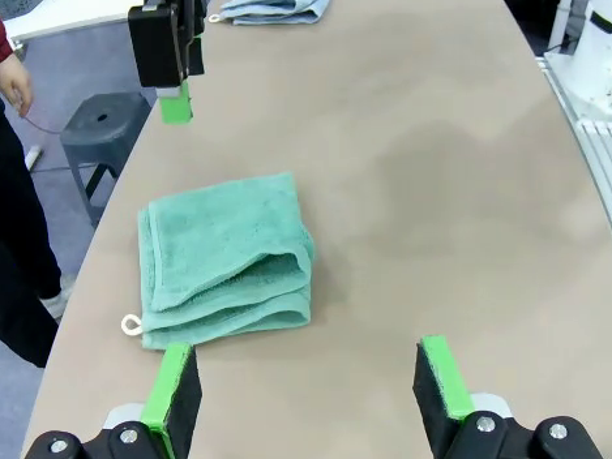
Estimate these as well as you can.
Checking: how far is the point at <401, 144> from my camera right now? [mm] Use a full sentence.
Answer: The z-distance from the camera to the point at <401, 144> is 572 mm.
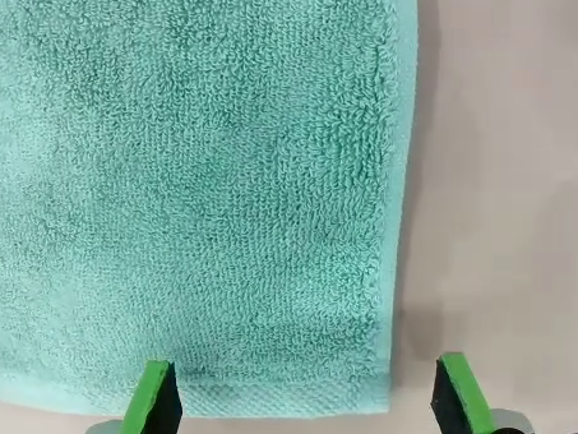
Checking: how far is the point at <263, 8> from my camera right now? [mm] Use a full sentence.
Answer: The z-distance from the camera to the point at <263, 8> is 118 mm.
